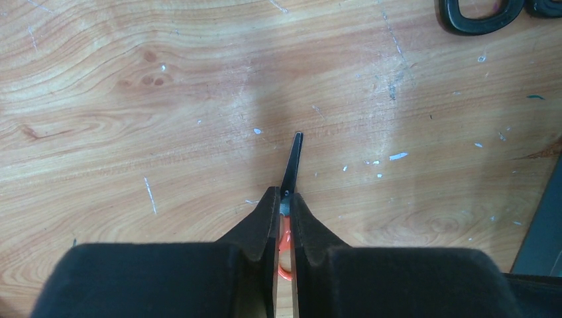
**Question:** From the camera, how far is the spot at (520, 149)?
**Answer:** The camera is 13.7cm from the spot at (520, 149).

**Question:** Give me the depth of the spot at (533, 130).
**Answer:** The depth is 13.3cm.

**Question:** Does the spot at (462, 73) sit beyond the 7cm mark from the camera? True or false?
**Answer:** True.

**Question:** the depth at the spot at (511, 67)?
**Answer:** About 12.3cm.

